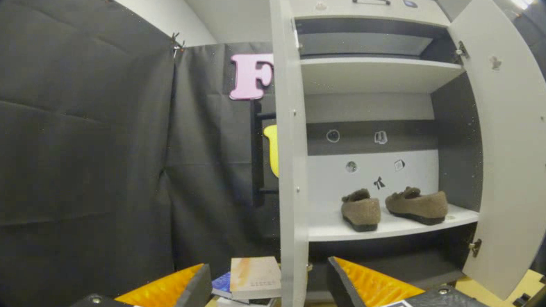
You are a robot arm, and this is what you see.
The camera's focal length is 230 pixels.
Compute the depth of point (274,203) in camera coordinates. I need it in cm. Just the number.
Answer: 102.6
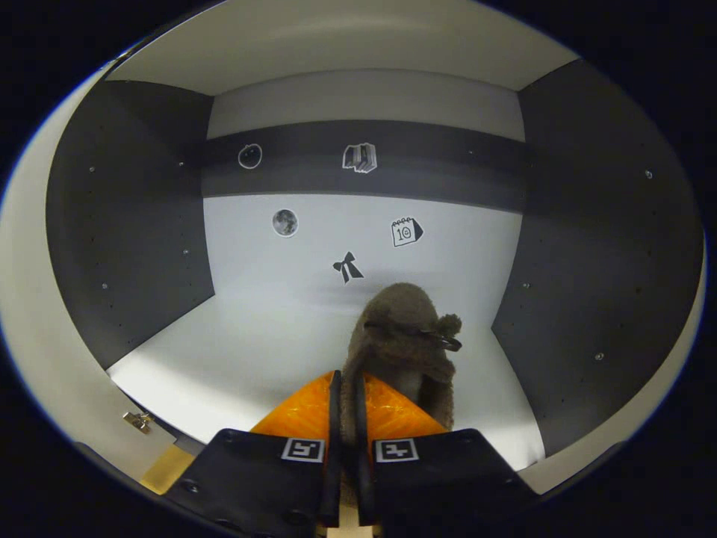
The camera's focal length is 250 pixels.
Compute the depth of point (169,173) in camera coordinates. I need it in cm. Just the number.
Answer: 24.2
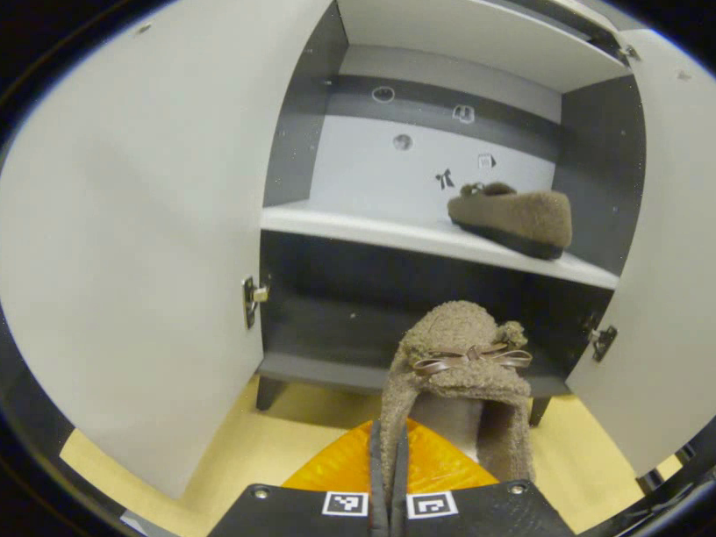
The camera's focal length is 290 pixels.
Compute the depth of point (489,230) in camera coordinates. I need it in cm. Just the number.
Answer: 31.3
